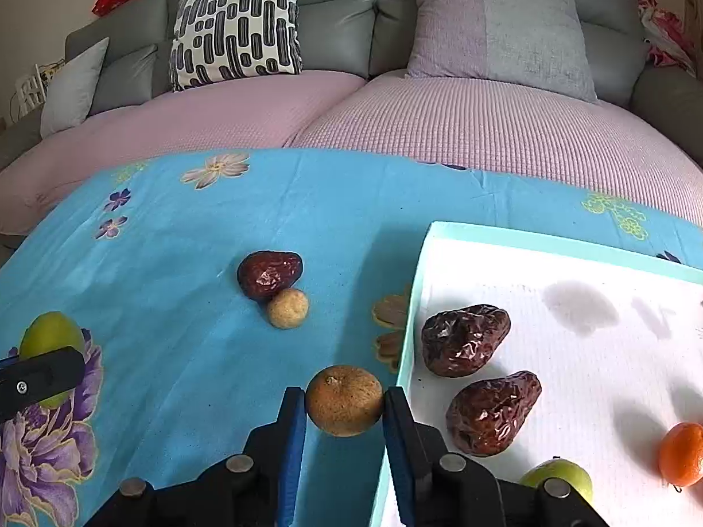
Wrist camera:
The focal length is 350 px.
Operator: Would the horizontal pixel coordinate of the centre be smaller than that of the dark red wrinkled fruit at <486, 413>?
Robot: Yes.
Operator: If the arm must grab whichever item is horizontally nearer the right edge of the image, which does it take, the dark red wrinkled fruit at <486, 413> or the small round brown fruit at <343, 395>?
Robot: The dark red wrinkled fruit.
